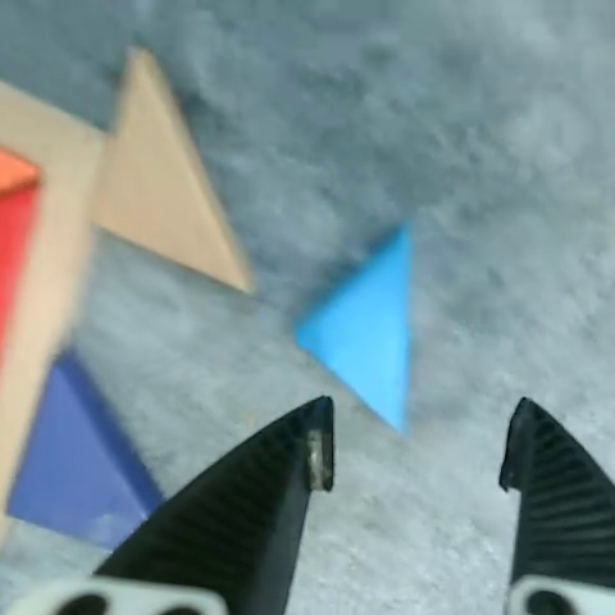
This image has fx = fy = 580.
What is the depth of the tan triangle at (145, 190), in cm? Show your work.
Actual span ~ 2.4 cm
Endpoints: (94, 213), (203, 165)
Span in the image = sqrt((203 - 94)**2 + (213 - 165)**2) = 119 px
Distance = focal length * actual span / span in the image = 580 * 2.4 / 119 = 11.7 cm
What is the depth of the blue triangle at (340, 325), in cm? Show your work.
Actual span ~ 2.4 cm
Endpoints: (295, 325), (409, 327)
Span in the image = sqrt((409 - 295)**2 + (327 - 325)**2) = 114 px
Distance = focal length * actual span / span in the image = 580 * 2.4 / 114 = 12.2 cm
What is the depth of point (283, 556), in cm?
9.5
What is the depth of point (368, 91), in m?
0.113
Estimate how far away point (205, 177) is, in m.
0.120
